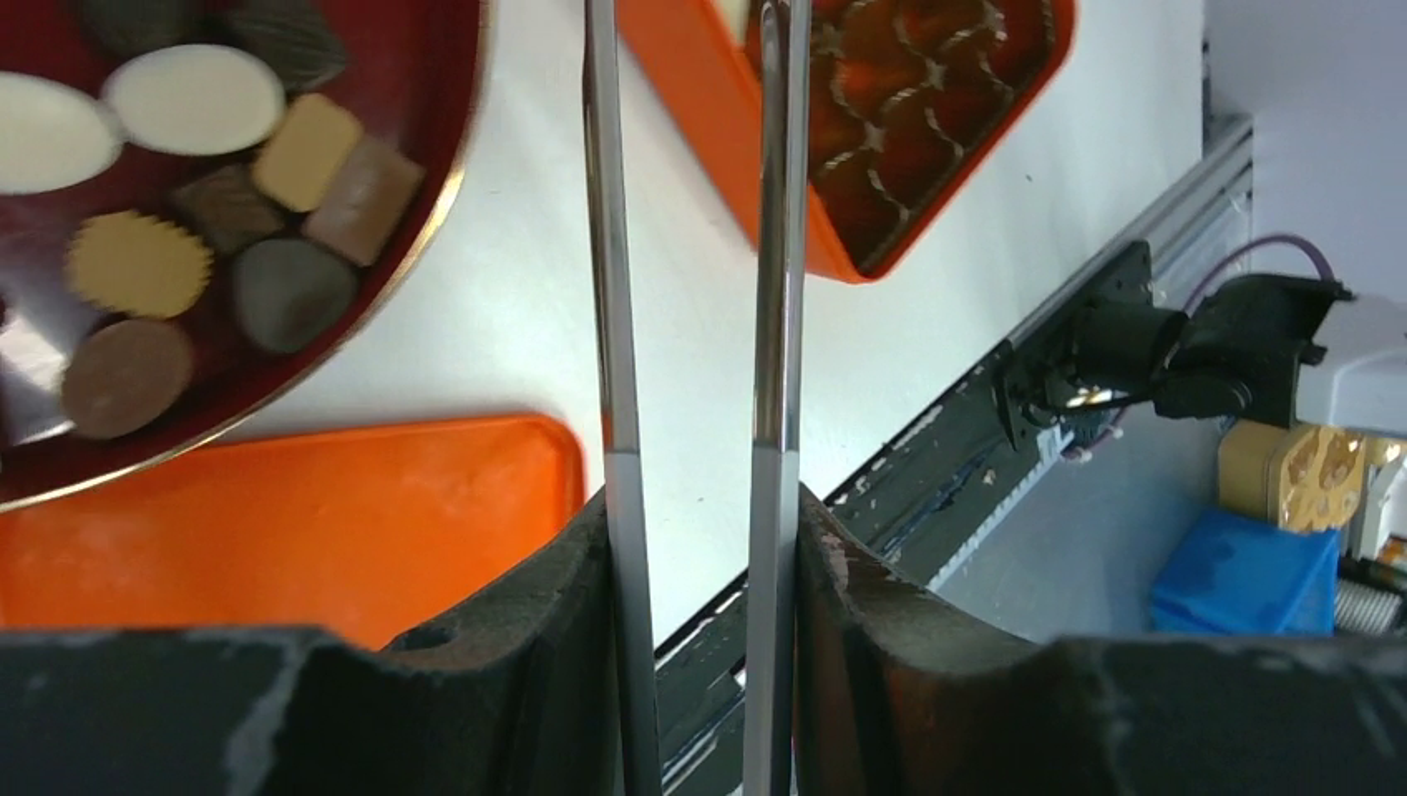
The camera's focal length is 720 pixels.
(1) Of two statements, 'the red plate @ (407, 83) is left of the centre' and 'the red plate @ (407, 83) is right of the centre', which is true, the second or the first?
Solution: The first.
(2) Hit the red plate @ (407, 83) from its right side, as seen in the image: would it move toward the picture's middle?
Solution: No.
